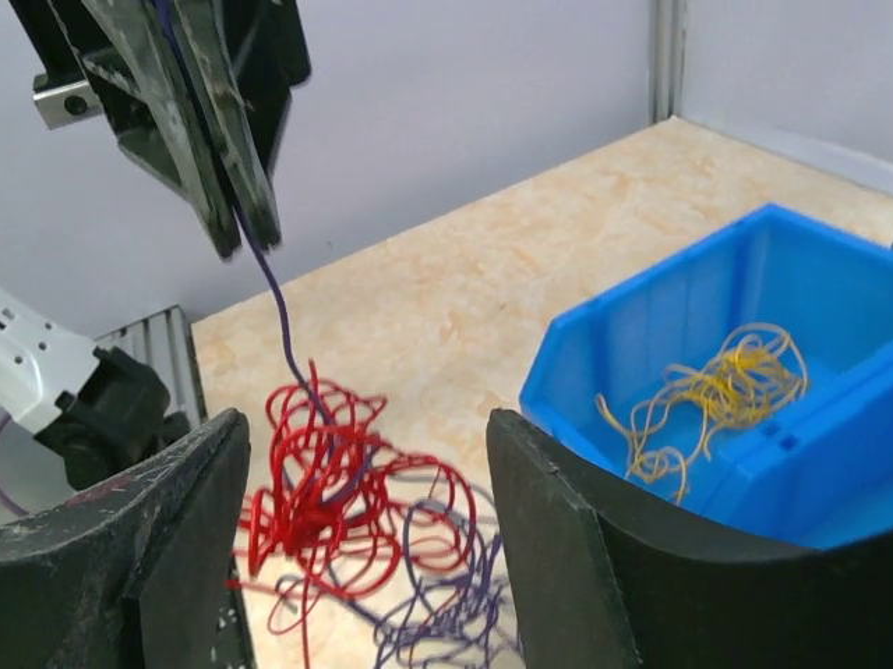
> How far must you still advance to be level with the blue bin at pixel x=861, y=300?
20.2 centimeters
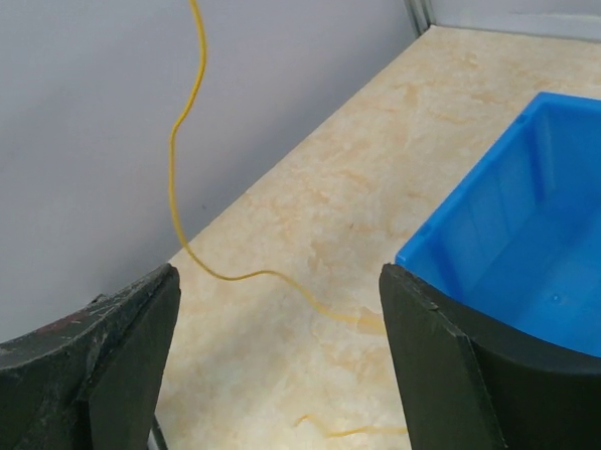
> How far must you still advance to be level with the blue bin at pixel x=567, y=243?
15.3 centimeters
